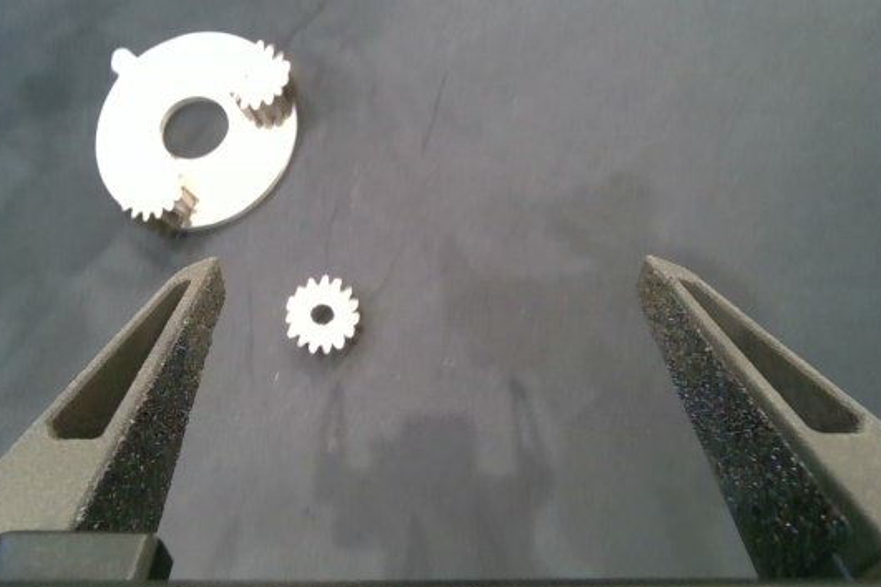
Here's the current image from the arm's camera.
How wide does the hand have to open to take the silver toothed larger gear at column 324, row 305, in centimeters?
roughly 4.1 centimeters
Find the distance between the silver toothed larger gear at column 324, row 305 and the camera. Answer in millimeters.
308 millimeters.
